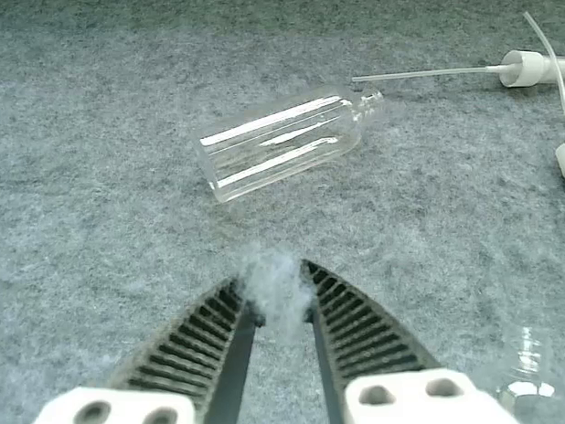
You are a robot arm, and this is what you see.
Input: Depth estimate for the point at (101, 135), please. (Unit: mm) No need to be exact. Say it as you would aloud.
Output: Two hundred sixty millimetres
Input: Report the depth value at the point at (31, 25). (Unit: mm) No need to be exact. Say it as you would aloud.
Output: Three hundred ten millimetres
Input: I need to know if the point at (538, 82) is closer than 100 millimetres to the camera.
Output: No
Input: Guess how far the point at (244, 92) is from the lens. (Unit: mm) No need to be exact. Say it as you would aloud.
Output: Two hundred seventy-nine millimetres
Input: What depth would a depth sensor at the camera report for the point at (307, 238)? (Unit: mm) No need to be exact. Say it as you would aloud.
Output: Two hundred twenty-seven millimetres
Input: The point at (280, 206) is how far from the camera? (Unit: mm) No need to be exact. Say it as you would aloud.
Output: Two hundred thirty-seven millimetres
